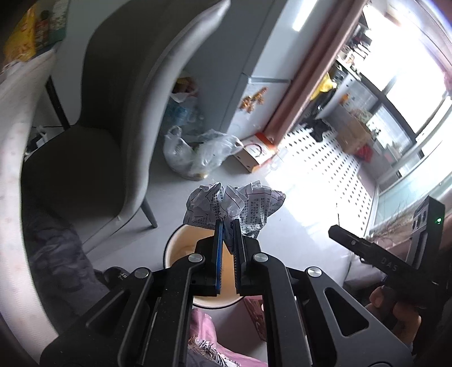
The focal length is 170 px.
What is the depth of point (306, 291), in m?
0.060
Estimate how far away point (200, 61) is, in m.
0.805
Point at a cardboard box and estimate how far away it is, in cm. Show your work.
Pixel: (258, 150)
Edges: (244, 139), (266, 162)
Apparent span = √((266 - 244)² + (162 - 139)²) = 32 px
Real span ≈ 21.2 cm
Distance = focal length · real span / apparent span = 170 · 21.2 / 32 = 112.6 cm
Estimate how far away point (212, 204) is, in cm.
13.3
